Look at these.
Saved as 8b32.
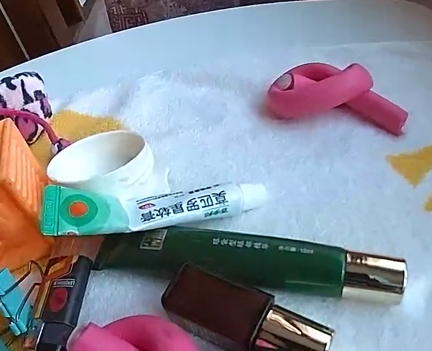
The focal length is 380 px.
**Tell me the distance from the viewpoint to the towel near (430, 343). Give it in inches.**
4.5

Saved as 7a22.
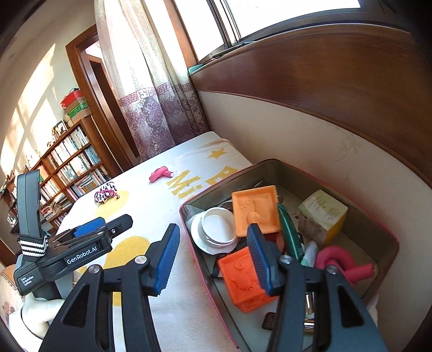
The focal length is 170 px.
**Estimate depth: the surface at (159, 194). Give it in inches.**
16.0

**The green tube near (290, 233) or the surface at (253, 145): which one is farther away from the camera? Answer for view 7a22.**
surface at (253, 145)

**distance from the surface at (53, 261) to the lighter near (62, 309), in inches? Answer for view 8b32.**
1.1

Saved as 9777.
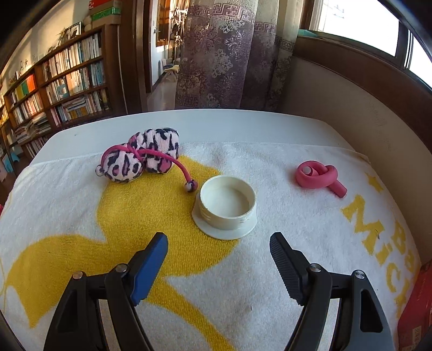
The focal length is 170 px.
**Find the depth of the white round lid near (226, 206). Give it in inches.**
5.6

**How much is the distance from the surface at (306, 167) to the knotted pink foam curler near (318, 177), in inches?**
0.9

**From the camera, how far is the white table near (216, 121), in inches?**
11.4

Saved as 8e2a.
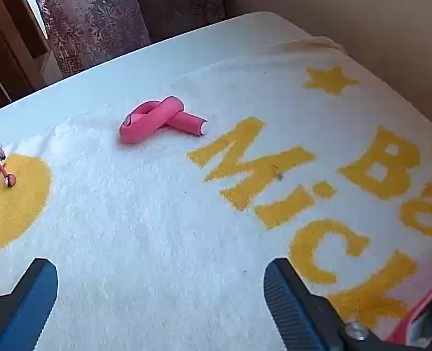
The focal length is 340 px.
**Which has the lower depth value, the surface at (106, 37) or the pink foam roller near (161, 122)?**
pink foam roller near (161, 122)

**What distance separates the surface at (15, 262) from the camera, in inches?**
9.1

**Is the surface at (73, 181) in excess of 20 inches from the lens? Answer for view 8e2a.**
nope

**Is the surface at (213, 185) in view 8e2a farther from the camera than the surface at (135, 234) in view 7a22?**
nope

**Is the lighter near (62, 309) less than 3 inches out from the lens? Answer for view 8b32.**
nope

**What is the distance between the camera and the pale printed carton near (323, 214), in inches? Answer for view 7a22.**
6.1

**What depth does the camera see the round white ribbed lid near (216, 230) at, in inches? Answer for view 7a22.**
7.9

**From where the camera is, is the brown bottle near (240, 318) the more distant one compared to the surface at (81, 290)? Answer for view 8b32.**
nope

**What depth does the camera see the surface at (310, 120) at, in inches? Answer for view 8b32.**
8.4

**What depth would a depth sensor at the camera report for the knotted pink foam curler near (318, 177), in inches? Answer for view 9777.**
6.9

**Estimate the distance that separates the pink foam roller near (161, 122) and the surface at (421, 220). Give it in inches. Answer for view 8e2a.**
8.9

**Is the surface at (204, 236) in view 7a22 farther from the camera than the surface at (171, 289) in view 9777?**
yep

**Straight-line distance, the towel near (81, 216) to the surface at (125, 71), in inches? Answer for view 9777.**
57.9

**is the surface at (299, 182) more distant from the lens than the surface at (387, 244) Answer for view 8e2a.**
yep

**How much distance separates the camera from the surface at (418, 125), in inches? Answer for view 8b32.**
8.0

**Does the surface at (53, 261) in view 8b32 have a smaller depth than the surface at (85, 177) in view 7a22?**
yep

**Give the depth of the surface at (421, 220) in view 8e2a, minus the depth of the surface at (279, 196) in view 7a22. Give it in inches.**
-2.5

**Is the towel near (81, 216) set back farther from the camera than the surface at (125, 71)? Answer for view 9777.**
nope

